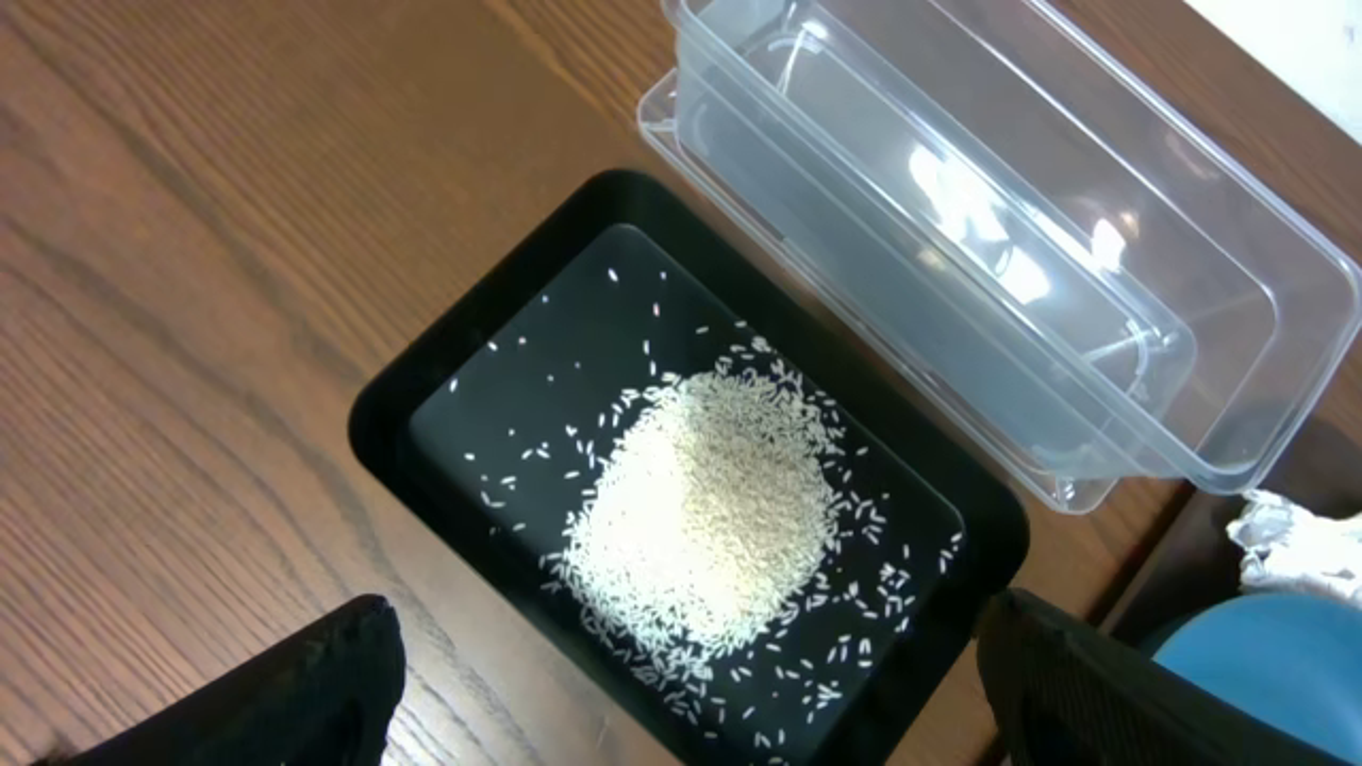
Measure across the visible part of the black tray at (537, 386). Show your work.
Actual span ≈ 28.3 cm
Edges: (473, 289), (926, 699)
Span in the image = sqrt((926 - 473)^2 + (699 - 289)^2) = 611 px
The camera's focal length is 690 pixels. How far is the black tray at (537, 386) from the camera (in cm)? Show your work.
Distance from the camera = focal length * actual span / span in the image = 690 * 28.3 / 611 = 32.0 cm
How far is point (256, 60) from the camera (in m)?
0.37
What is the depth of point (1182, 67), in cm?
45.2
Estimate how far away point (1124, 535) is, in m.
0.37
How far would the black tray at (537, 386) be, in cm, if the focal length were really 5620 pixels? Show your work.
Distance from the camera = focal length * actual span / span in the image = 5620 * 28.3 / 611 = 260.3 cm
